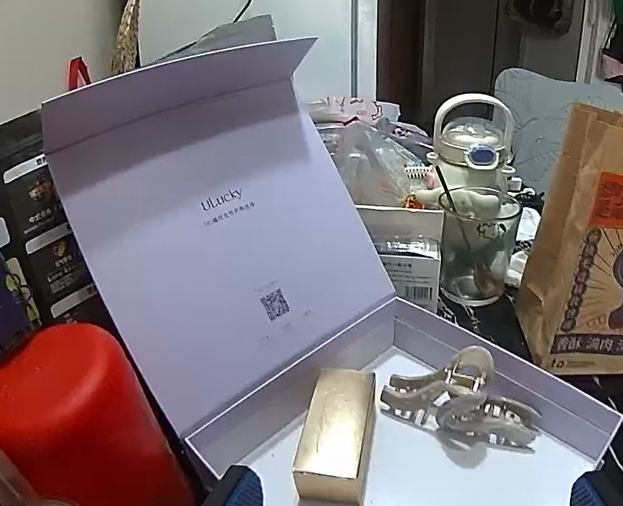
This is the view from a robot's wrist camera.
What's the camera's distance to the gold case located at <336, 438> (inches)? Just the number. 11.9
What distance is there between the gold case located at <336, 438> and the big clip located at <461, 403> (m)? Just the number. 0.098
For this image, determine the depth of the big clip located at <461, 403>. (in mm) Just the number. 321
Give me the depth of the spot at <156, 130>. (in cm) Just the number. 34.1
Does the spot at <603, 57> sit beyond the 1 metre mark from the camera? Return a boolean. true
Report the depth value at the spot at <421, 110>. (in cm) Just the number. 382.3
